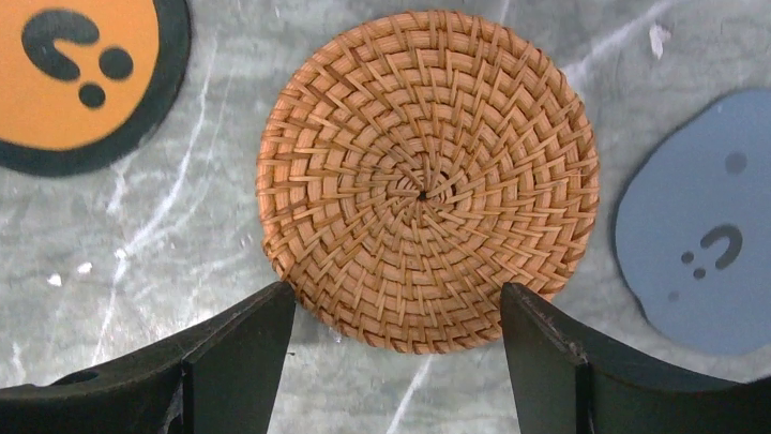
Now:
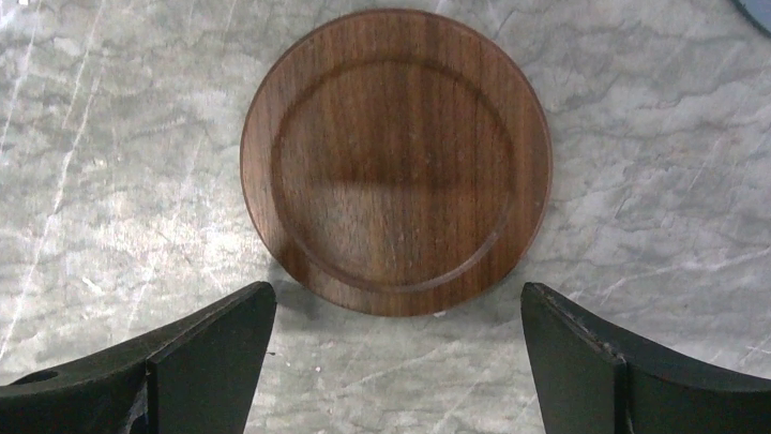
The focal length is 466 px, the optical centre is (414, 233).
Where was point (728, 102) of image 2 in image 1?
hidden
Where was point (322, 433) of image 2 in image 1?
out of view
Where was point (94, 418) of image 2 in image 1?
on the gripper
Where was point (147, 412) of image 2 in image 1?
on the gripper
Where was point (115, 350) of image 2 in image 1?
on the gripper
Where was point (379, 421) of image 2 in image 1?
out of view
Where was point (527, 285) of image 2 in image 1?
on the gripper
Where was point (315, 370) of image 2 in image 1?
out of view
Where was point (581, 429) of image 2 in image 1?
on the gripper
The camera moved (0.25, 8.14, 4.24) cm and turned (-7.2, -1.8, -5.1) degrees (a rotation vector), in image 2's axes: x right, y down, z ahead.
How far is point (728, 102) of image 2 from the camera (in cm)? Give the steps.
Match in image 1: hidden, so can't triangulate
Depth ≈ 13.1 cm
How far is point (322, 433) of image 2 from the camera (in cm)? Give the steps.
Match in image 1: out of view, so can't triangulate
Depth ≈ 17.4 cm
